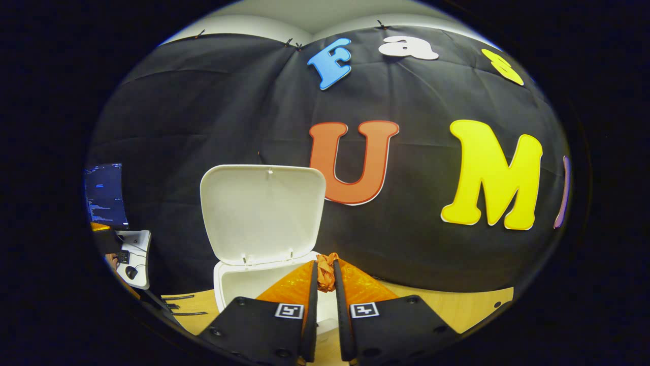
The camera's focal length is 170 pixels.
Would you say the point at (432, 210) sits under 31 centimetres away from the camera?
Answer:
Nope
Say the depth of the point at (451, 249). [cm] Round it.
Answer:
41 centimetres from the camera.
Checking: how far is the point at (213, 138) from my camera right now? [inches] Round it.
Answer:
I'd say 20 inches.
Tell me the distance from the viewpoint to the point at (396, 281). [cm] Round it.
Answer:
It's 53 centimetres away.
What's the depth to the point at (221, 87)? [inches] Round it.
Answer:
Roughly 19 inches from the viewpoint.
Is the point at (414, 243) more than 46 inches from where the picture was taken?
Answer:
Nope
